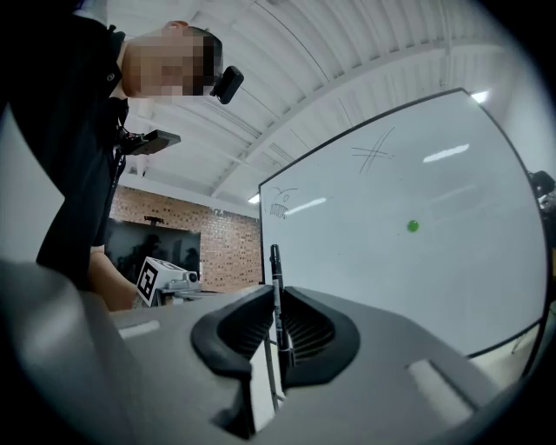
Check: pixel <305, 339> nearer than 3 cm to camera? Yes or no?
No.
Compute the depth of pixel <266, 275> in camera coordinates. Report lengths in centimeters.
Its depth is about 62.4 cm.
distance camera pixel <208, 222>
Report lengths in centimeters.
Roughly 223.1 cm from the viewpoint.
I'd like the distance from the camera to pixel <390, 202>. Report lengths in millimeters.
It's about 332 mm away.
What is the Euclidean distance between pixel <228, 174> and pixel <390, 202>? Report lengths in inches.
85.2 in
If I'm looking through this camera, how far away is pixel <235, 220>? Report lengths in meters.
I'd say 2.663 m.
